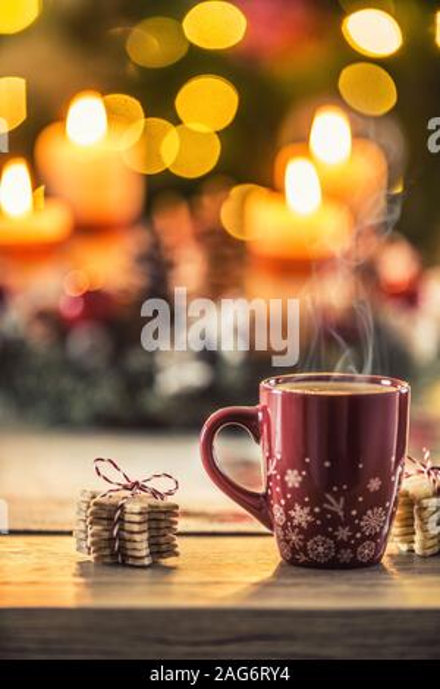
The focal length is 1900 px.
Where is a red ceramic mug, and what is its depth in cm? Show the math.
Location: (323, 463)
Edges: (313, 374), (333, 566)
Size in the image = √((333 - 313)² + (566 - 374)²) = 193 px
Real size ≈ 10.2 cm
Depth = focal length × real size / size in the image = 1900 × 10.2 / 193 = 100.4 cm
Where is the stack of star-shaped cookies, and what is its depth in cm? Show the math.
Location: (126, 528)
Edges: (77, 522), (175, 534)
Size in the image = √((175 - 77)² + (534 - 522)²) = 99 px
Real size ≈ 5.3 cm
Depth = focal length × real size / size in the image = 1900 × 5.3 / 99 = 101.7 cm
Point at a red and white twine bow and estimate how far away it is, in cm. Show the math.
Location: (132, 493)
Edges: (112, 534), (153, 474)
Size in the image = √((153 - 112)² + (534 - 474)²) = 73 px
Real size ≈ 4.0 cm
Depth = focal length × real size / size in the image = 1900 × 4.0 / 73 = 104.1 cm
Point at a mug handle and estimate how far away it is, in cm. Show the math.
Location: (214, 469)
Edges: (222, 409), (267, 528)
Size in the image = √((267 - 222)² + (528 - 409)²) = 127 px
Real size ≈ 6.9 cm
Depth = focal length × real size / size in the image = 1900 × 6.9 / 127 = 103.2 cm
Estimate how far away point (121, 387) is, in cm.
152.2
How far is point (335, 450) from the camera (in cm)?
99.3
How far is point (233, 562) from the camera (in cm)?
102.9
